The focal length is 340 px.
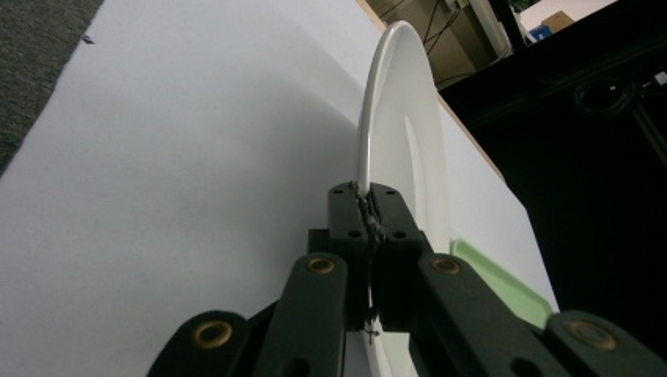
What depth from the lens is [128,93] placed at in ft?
0.441

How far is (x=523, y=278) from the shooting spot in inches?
20.75

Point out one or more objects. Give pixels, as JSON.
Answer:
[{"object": "plate", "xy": [408, 124]}]

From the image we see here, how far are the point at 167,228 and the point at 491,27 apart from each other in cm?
178.1

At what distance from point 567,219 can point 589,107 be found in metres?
0.362

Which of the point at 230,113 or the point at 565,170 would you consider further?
the point at 565,170

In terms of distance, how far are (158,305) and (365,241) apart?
8.0 cm

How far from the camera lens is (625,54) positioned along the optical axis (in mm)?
978

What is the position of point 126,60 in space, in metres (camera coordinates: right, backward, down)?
(-0.084, -0.138, -0.052)

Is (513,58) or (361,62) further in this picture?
(513,58)

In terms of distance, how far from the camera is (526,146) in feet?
3.912

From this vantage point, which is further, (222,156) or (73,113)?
(222,156)

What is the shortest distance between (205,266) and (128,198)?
3.7cm

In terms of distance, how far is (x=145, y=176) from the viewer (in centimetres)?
12.9

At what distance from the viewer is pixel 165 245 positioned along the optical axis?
0.125 metres

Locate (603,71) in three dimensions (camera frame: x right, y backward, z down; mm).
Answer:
(797, -1001, -348)

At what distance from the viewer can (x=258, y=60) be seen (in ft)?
0.643

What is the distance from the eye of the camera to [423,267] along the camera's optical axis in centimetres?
7.1
